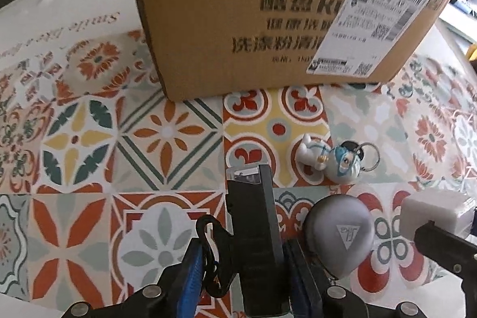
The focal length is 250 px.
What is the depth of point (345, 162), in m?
0.17
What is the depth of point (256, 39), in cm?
14.6
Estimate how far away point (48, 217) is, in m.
0.16
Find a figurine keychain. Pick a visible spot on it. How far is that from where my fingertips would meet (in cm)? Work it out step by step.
Where the fingertips would meet: at (243, 247), depth ≈ 13.1 cm
Figurine keychain: at (339, 162), depth ≈ 17.1 cm
Forward = object depth − fingertip depth = 17.1 − 13.1 = 4.0 cm
Right of the fingertips ≈ 7.0 cm
Down from the fingertips ≈ -5.0 cm
Distance = √(forward² + right² + down²) = √(4.0² + 7.0² + (-5.0)²) = 9.5 cm
